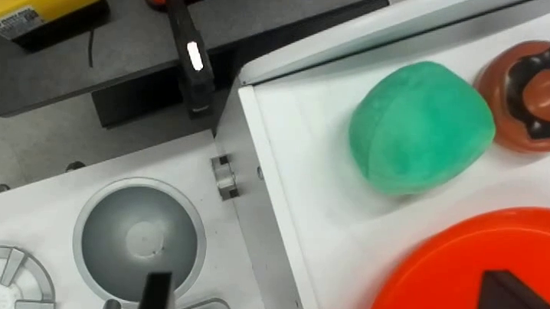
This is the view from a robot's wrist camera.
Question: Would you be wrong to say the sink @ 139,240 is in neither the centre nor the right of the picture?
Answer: no

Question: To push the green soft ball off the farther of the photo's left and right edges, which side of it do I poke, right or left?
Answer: right

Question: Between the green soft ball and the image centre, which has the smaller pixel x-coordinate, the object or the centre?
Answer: the centre

